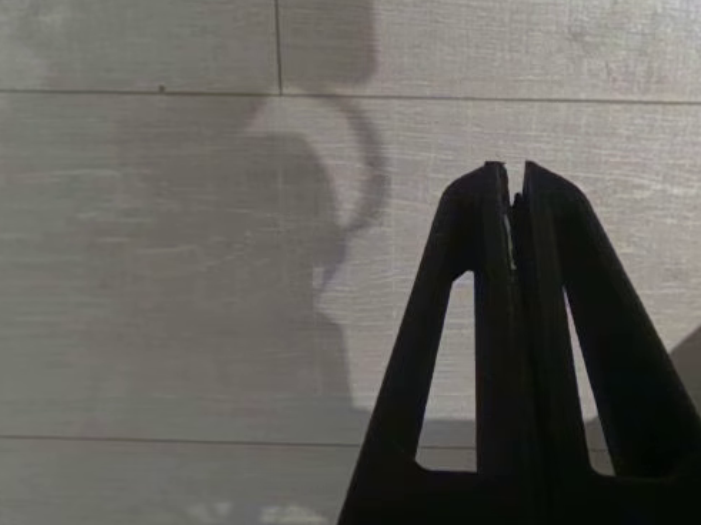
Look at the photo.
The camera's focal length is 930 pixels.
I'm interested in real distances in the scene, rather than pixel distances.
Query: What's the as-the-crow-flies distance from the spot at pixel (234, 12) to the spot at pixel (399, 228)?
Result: Approx. 12.9 centimetres.
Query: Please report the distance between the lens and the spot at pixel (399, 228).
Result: Approx. 46.0 centimetres.
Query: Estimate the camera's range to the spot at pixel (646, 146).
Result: Approx. 43.1 centimetres.
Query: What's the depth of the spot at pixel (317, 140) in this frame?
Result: Approx. 44.6 centimetres.
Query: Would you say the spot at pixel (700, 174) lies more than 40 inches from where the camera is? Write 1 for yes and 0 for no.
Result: 0
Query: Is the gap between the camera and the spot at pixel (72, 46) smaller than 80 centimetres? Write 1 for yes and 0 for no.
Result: 1
